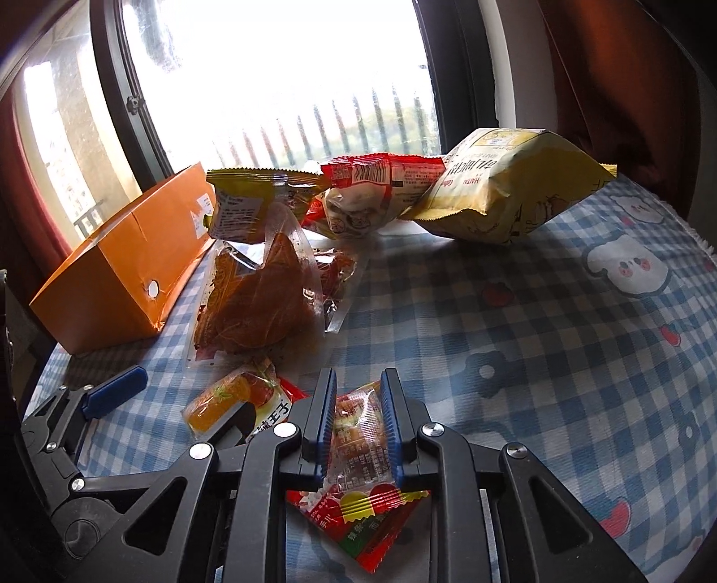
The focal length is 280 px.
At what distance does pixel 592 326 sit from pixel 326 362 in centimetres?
17.5

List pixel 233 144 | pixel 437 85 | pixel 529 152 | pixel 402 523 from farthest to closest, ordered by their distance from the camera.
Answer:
pixel 233 144 → pixel 437 85 → pixel 529 152 → pixel 402 523

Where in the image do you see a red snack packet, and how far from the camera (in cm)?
(363, 520), 8.6 cm

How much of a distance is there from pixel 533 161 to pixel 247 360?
0.718 feet

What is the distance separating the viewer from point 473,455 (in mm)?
69

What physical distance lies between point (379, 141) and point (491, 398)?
619 mm

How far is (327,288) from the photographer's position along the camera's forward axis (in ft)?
0.621

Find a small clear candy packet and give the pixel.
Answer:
(358, 430)

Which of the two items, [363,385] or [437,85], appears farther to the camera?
[437,85]

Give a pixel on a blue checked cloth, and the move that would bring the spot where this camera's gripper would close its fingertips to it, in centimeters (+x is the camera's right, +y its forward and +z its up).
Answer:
(537, 358), offset (10.0, 0.0, 0.8)

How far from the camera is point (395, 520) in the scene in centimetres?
8.6

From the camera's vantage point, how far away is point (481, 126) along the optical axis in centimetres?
44.2

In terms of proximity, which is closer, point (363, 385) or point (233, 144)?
point (363, 385)

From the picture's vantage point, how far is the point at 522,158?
0.119 metres

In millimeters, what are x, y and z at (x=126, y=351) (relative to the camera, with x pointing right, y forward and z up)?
(-253, 221, -49)

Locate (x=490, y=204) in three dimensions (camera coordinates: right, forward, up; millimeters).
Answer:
(62, 110, 47)

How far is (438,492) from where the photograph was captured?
0.057 m

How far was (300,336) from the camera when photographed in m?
0.176

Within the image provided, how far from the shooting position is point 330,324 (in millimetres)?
175

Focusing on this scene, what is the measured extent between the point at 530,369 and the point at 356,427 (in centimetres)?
9.7
